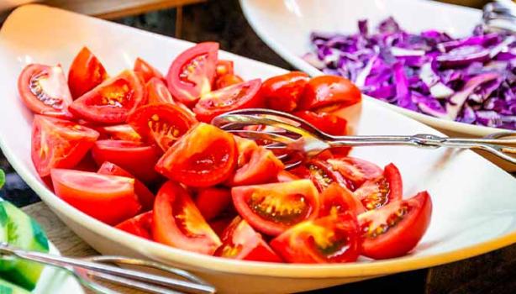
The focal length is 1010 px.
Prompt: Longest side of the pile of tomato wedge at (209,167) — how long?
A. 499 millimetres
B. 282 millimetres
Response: B

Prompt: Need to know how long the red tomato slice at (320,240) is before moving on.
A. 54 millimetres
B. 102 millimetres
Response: A

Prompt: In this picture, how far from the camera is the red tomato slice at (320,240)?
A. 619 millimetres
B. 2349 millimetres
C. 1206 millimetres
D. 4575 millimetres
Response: A

